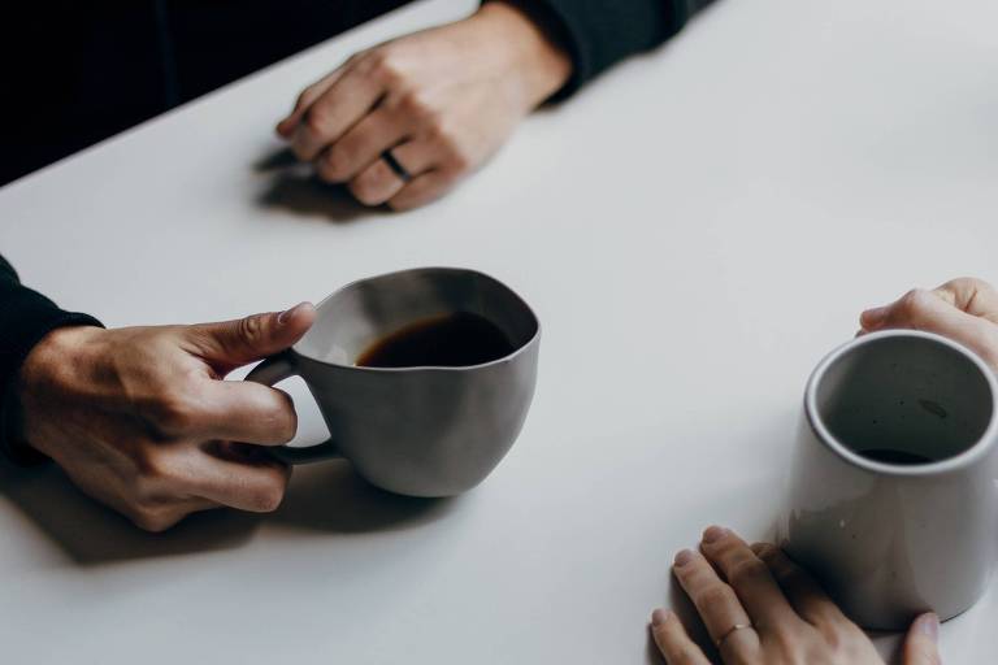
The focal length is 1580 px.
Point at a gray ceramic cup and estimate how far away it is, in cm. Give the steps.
Position in the image: (413, 400)
Opposite edges: (247, 379), (536, 379)
Size in the image = 536 - 247 = 289 px
Actual size ~ 12.2 cm
Distance from the camera = focal length * actual size / size in the image = 1580 * 12.2 / 289 = 66.7 cm
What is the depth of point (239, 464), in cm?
69.1
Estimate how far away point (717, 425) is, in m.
0.723
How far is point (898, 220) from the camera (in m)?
0.820
